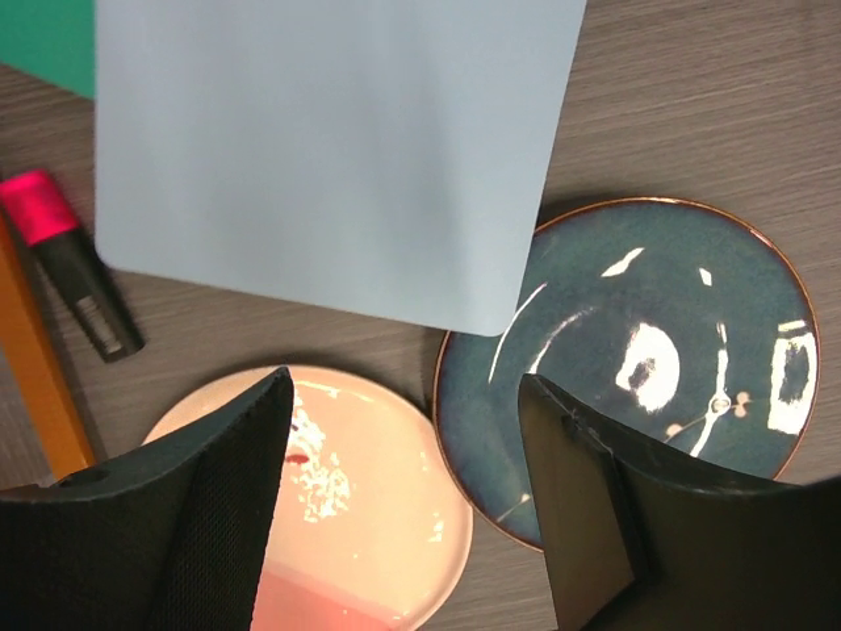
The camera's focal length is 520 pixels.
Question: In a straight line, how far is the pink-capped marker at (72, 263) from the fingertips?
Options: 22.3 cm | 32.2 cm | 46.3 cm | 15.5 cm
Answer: 22.3 cm

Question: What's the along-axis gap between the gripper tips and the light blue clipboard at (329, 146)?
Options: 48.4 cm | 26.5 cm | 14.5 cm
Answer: 14.5 cm

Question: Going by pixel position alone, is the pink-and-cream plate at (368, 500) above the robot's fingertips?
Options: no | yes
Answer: no

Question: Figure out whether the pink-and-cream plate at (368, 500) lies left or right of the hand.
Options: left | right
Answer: left

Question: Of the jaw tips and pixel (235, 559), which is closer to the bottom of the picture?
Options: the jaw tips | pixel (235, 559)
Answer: pixel (235, 559)

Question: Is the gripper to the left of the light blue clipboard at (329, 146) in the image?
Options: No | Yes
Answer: No

